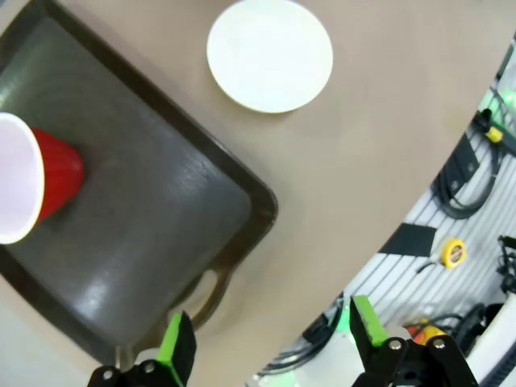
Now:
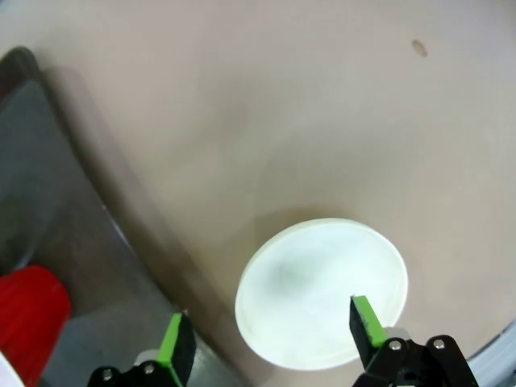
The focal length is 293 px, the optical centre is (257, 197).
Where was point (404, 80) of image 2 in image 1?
out of view
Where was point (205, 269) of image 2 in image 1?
[186, 85]
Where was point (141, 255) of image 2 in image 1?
[137, 92]
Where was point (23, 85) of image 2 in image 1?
[38, 24]
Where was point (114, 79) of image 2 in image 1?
out of view
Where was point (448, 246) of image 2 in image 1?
[362, 36]
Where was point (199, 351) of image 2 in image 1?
[199, 166]
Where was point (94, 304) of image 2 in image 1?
[103, 154]
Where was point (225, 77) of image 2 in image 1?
out of view
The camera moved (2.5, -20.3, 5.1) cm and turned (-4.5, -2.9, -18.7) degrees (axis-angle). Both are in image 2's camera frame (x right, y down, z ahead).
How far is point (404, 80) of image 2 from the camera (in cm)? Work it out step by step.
Same point in image 1: out of view, so can't triangulate
Estimated depth ≈ 18.6 cm
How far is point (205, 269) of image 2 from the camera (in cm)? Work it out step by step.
Same point in image 1: (186, 85)
Lens distortion: too large to triangulate
Estimated depth ≈ 21.5 cm
